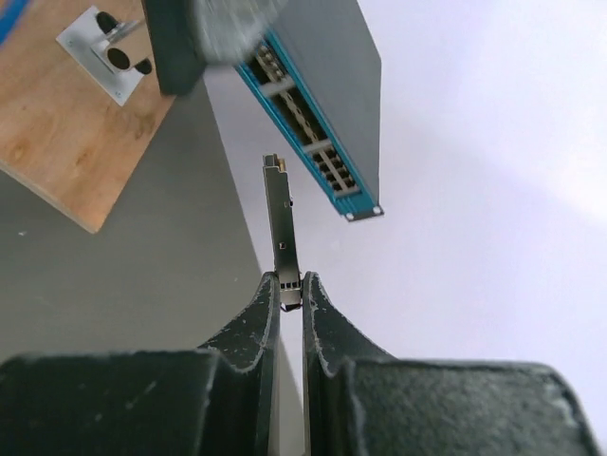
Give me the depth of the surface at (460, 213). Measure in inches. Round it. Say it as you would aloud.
Twenty-three inches.
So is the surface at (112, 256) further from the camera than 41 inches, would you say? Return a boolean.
False
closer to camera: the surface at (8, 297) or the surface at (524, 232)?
The surface at (8, 297).
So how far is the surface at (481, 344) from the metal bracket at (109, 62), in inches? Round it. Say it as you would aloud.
Twenty-eight inches.
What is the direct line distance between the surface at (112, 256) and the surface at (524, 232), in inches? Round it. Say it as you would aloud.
Twenty-three inches.
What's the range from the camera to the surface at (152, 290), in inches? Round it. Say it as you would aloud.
Nineteen inches.
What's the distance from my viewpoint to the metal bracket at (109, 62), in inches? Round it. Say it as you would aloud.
Nineteen inches.
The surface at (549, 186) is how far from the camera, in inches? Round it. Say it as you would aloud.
Twenty-one inches.
